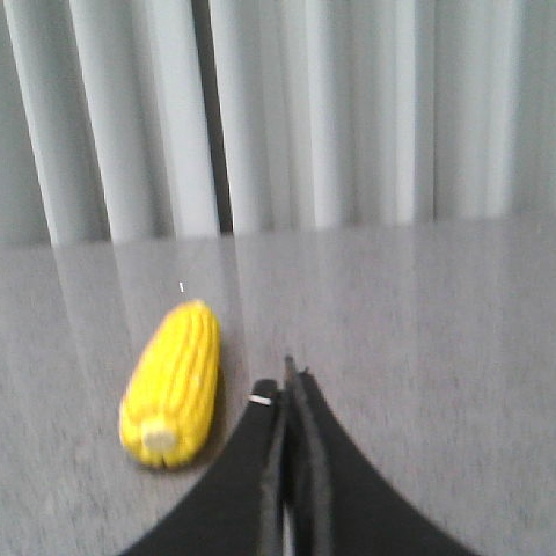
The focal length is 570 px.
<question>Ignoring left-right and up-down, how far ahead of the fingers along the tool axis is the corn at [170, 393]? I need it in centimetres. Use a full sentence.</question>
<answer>In the gripper's forward direction, the gap from the tips to the corn at [170, 393] measures 17.1 cm.</answer>
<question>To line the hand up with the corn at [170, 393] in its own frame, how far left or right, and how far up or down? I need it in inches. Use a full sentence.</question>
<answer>To center the corn at [170, 393] on the tool axis, the gripper moves 2.5 in to the left and 4.2 in down.</answer>
